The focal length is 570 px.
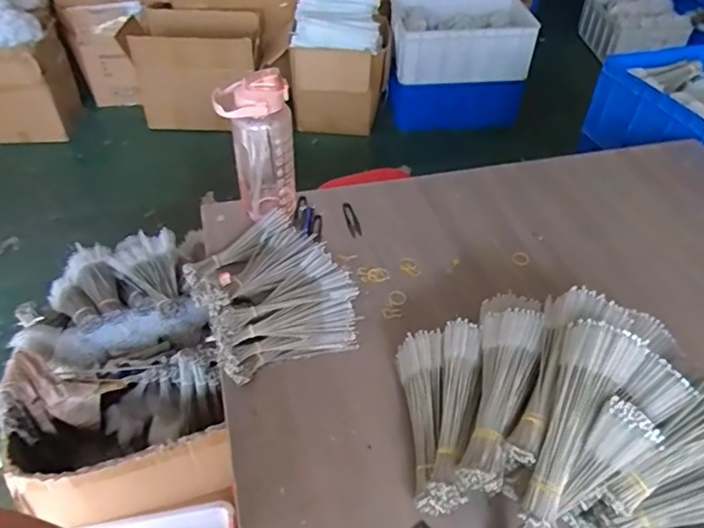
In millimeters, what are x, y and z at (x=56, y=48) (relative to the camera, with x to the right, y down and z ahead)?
(-1250, -911, 2422)

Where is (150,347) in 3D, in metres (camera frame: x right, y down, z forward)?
(-0.464, 0.192, 1.322)

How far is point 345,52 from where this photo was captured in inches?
94.24

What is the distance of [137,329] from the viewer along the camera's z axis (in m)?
1.30

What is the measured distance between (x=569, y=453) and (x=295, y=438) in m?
0.37

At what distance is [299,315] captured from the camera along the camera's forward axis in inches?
35.39

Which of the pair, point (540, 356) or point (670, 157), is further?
point (670, 157)

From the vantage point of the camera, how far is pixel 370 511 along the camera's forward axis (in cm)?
73.4

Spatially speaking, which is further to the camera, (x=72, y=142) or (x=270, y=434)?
(x=72, y=142)

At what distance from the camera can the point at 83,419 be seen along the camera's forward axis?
47.39 inches

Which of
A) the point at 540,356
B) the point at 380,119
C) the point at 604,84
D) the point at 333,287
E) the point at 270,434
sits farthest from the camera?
the point at 380,119

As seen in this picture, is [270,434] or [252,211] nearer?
[270,434]

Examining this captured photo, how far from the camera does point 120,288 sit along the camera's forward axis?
1.35m

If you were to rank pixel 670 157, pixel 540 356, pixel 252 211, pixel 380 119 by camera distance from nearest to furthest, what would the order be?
pixel 540 356
pixel 252 211
pixel 670 157
pixel 380 119

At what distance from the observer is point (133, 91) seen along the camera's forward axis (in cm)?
268.0

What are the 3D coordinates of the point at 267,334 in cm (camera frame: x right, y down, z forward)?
(-13.1, 11.0, 89.1)

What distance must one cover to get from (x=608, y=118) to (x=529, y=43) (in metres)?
1.01

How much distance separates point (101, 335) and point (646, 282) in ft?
3.72

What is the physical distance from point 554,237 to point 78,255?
3.615ft

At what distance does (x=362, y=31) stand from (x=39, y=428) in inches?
78.48

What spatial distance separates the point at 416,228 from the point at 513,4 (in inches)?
77.03

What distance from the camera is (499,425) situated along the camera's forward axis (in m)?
0.70

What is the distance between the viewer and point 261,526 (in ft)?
2.37
